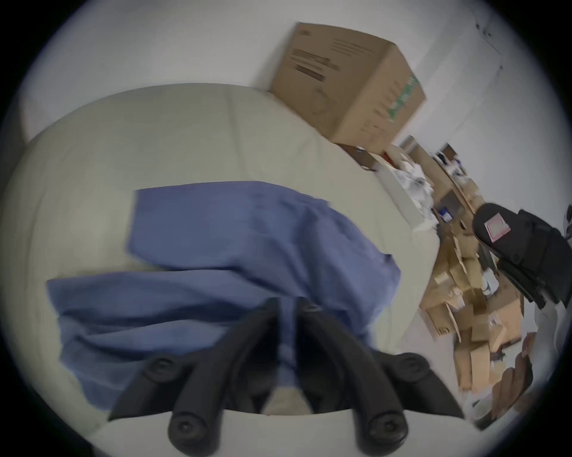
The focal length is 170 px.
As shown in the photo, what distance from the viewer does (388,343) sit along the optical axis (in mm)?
231

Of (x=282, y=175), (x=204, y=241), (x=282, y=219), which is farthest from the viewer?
(x=282, y=175)

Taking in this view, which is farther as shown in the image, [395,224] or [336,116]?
[336,116]

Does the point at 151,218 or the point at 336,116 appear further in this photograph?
the point at 336,116

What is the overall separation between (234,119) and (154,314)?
507 mm

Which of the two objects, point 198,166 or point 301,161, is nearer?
point 198,166

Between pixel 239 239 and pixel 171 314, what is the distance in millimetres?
121

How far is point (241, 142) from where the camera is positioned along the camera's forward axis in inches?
14.20

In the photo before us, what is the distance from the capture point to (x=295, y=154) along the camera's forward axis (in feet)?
1.386

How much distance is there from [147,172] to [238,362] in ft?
1.060

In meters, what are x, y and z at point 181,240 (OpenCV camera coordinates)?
(-0.126, 0.014, 0.178)

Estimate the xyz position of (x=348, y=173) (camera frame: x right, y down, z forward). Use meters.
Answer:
(0.198, -0.179, 0.496)

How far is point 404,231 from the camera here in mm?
463

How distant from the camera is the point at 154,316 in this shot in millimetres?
124

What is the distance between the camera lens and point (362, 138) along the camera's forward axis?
674mm

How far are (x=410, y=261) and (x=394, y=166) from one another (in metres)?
0.751

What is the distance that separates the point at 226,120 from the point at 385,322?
0.627m

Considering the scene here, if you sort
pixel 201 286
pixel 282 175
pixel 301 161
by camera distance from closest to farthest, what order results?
pixel 201 286 → pixel 282 175 → pixel 301 161

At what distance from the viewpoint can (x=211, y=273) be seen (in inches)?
6.71

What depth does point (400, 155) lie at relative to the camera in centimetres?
98.6

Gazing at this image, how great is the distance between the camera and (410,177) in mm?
559

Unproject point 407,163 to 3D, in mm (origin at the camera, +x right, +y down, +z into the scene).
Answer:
(766, -416, 846)

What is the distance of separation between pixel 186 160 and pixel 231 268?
0.230 metres
